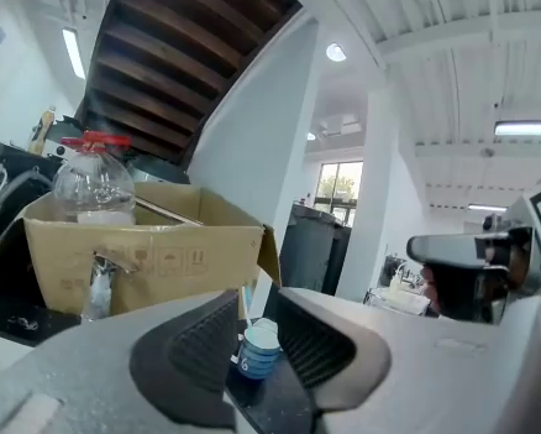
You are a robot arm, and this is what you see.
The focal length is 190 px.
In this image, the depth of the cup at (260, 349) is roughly 0.3 m.
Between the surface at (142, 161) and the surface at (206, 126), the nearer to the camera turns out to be the surface at (142, 161).
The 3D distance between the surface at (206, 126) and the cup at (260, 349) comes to 2.5 m.
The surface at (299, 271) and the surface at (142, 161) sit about 1.3 m from each other.
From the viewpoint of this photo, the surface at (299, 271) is 1.1 m away.
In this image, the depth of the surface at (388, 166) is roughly 1.3 m.
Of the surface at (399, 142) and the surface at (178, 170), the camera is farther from the surface at (399, 142).
